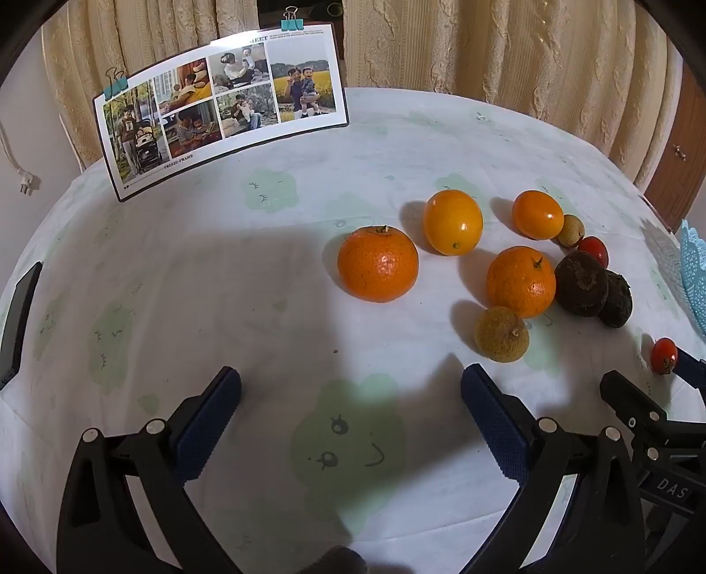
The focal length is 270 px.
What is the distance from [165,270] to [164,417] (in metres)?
0.10

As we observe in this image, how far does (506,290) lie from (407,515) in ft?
0.36

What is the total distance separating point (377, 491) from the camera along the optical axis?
0.08 m

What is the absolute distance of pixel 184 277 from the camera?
0.15 m

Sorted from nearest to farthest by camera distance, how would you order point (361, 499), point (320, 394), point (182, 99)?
point (361, 499) → point (320, 394) → point (182, 99)

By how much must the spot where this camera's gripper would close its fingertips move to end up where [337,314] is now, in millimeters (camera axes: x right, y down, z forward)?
(-6, -23, 3)

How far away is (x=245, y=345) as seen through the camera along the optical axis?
124 millimetres

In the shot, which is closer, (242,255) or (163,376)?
(163,376)

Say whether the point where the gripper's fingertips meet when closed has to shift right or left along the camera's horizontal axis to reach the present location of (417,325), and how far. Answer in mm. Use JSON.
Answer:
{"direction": "right", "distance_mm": 33}

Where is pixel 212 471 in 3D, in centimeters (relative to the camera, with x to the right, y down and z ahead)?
(-5.9, 7.7, 8.6)

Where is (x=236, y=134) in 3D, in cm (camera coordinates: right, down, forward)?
(-12.6, -17.5, 24.6)

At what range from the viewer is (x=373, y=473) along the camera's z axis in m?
0.09

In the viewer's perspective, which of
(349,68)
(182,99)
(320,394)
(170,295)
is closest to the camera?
(320,394)

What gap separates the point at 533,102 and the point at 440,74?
0.28m

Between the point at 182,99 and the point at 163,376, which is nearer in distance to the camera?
the point at 163,376

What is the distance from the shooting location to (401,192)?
0.20 m

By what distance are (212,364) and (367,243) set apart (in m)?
0.09

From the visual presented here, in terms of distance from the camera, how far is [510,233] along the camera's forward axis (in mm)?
170

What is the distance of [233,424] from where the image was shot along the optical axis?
0.329 ft

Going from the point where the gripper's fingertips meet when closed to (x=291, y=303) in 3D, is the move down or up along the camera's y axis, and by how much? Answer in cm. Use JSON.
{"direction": "up", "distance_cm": 2.9}

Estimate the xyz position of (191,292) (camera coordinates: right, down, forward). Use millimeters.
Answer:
(-95, 1, 143)

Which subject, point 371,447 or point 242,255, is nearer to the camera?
point 371,447

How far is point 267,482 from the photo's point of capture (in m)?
0.09

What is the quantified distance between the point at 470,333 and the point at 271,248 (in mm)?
124

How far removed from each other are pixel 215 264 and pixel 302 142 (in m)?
0.18

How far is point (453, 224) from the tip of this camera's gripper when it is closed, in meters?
0.09

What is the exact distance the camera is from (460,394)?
4.23 inches
